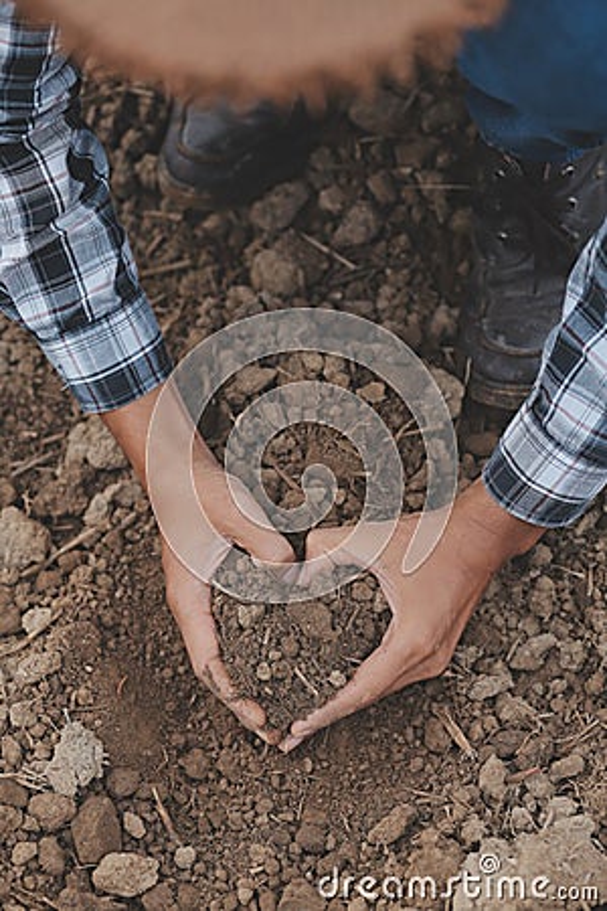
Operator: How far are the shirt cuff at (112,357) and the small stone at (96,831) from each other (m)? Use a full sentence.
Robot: The straight-line distance between the shirt cuff at (112,357) and the small stone at (96,831) is 0.33 m.
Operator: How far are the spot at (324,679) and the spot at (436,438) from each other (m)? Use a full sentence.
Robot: The straight-line distance between the spot at (324,679) and the spot at (436,438) is 0.25 m.
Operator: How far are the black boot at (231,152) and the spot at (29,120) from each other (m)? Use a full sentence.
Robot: The straight-line distance between the black boot at (231,152) and the spot at (29,120) is 0.46 m.
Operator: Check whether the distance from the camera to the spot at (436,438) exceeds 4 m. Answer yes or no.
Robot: no
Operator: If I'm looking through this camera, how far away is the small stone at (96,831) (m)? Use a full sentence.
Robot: The distance between the lens and the small stone at (96,831) is 1.43 m.
